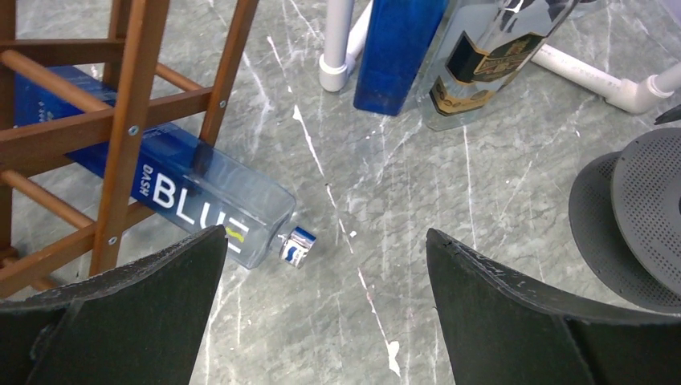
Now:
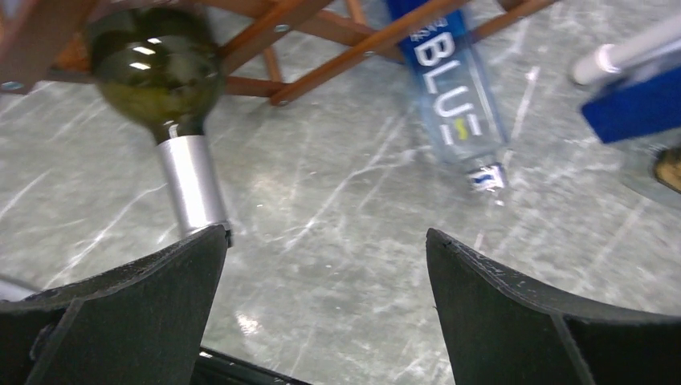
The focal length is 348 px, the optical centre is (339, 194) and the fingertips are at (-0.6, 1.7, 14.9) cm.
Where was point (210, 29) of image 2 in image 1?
out of view
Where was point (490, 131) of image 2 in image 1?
[259, 223]
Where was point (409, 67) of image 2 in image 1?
[164, 213]
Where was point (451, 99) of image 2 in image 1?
[208, 216]
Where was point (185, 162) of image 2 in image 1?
out of view
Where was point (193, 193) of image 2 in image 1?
out of view
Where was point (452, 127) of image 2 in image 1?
[229, 237]
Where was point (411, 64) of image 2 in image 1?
[162, 211]
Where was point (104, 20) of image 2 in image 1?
out of view
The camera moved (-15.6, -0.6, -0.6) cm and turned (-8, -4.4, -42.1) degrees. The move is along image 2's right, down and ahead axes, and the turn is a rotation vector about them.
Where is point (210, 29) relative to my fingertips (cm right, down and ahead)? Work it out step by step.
Same point in image 1: out of view, so can't triangulate
Depth ≈ 21.0 cm
Right of the camera ≈ -7.9 cm
Down from the camera ≈ -10.1 cm
Offset = (right, down, depth) - fingertips = (-7.9, -10.1, 21.0) - (-0.6, 1.7, 14.9) = (-7.3, -11.8, 6.1) cm
Between the fingers? no
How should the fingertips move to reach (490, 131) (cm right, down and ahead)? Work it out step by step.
Same point in image 1: (259, 223)
Lens distortion: small
Without the rotation = (259, 223) rotated by (8, 4.4, 42.1) degrees = (302, 127)
Disparity in x = 302 - 490 = -188 px
Pixels from centre = 302 - 339 = -37 px
Depth = (focal length × move right - pixels from centre × move ahead) / disparity = (348 × (-15.6) - (-37) × (-0.6)) / (-188) = (-5428.8 - 22.2) / (-188) = -5451 / (-188) = 29.0 cm
Right of the camera = (x - centre x) × depth / focal length = (490 - 339) × 29.0 / 348 = 12.6 cm
Down from the camera = (y - centre y) × depth / focal length = (131 - 194) × 29.0 / 348 = -5.2 cm
Offset = (right, down, depth) - fingertips = (12.6, -5.2, 29.0) - (-0.6, 1.7, 14.9) = (13.2, -6.9, 14.1) cm
Between the fingers? no
